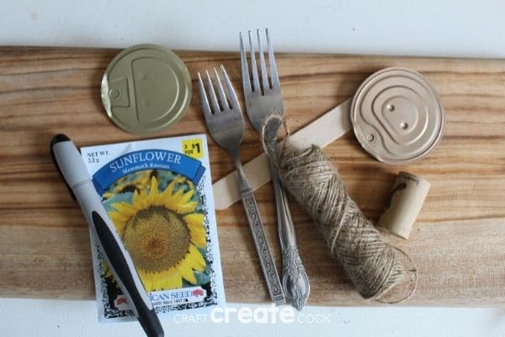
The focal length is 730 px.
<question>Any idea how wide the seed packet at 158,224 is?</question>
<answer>8.8 cm.</answer>
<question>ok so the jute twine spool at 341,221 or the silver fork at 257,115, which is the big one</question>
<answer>The silver fork.</answer>
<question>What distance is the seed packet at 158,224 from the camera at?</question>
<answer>51.7 cm.</answer>
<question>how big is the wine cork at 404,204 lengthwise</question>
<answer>4.2 cm.</answer>
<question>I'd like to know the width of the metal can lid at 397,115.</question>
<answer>6.7 cm.</answer>
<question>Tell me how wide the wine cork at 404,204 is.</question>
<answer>2.3 cm.</answer>
